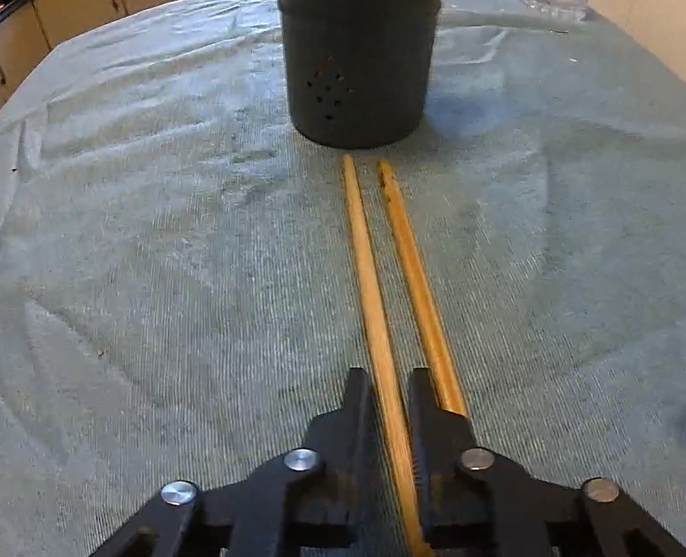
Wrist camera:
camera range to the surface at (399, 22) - 14.1cm
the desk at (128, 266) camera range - 16.5cm
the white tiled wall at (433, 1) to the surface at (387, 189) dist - not in frame
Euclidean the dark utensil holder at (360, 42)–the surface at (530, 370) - 14.5cm
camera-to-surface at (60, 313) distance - 15.3cm
